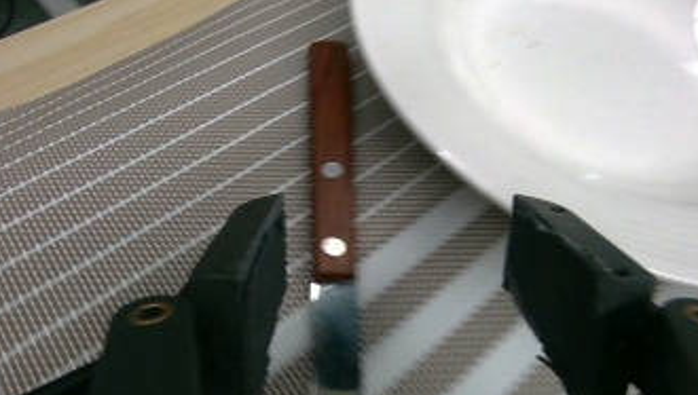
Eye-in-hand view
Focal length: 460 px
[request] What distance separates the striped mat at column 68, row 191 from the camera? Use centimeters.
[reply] 15.2
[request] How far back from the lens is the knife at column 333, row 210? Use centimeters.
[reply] 14.5
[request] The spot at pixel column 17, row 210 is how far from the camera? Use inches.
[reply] 5.8
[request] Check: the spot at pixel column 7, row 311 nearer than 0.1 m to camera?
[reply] No
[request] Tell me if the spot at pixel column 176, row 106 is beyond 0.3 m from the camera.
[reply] No
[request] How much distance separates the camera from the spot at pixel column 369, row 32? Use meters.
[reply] 0.147
